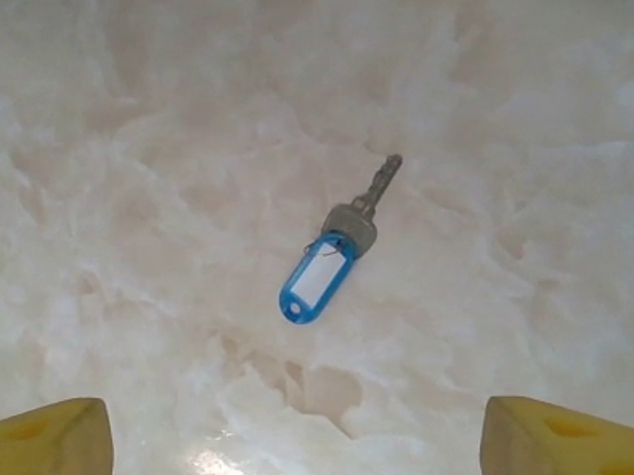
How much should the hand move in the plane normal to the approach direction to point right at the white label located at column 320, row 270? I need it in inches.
0.5 inches right; 3.6 inches down
